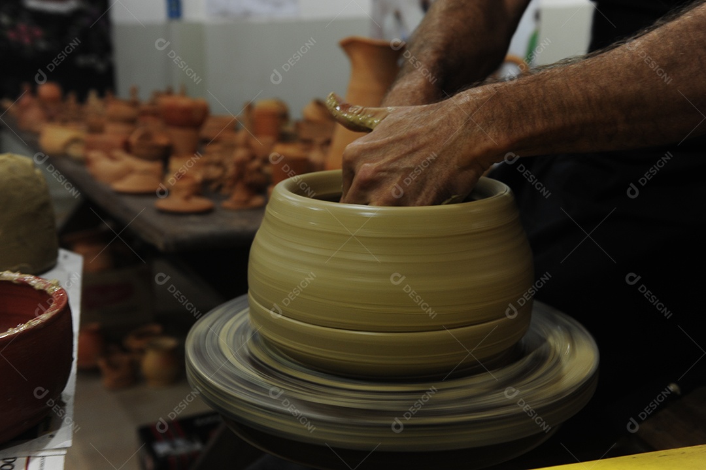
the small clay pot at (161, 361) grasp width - 9.0 cm
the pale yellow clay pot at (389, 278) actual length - 21.5 cm
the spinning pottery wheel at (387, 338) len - 30.4 cm
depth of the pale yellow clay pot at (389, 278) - 77.2 cm
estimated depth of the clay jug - 146.4 cm
